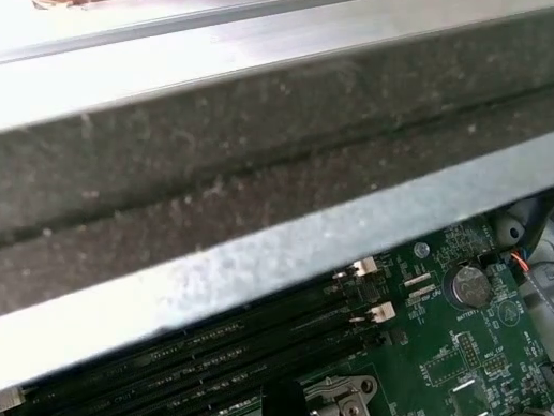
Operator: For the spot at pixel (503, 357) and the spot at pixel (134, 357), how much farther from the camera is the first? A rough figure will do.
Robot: 42 millimetres
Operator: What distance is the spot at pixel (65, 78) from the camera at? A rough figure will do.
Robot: 209 millimetres
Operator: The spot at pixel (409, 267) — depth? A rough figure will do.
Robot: 206 millimetres
